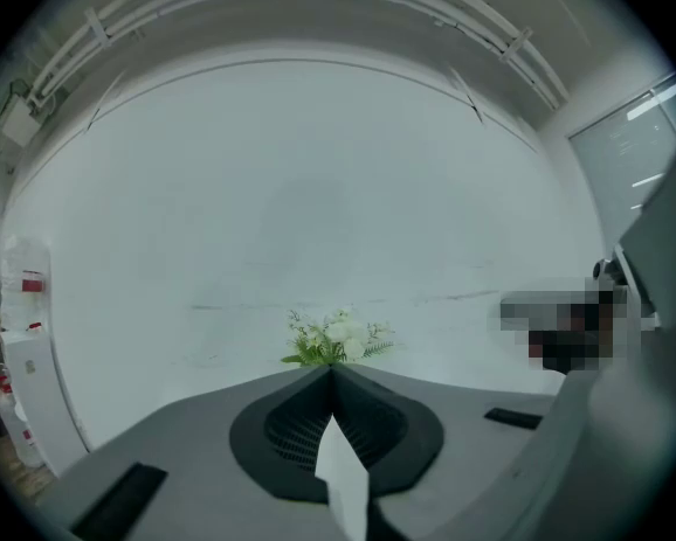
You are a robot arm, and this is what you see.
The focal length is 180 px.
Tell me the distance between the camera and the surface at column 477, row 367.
50.7 cm
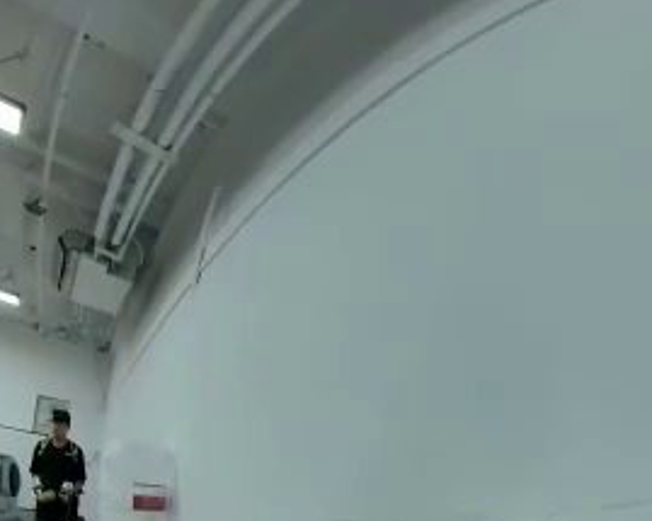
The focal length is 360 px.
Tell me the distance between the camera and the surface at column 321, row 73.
203.8 cm
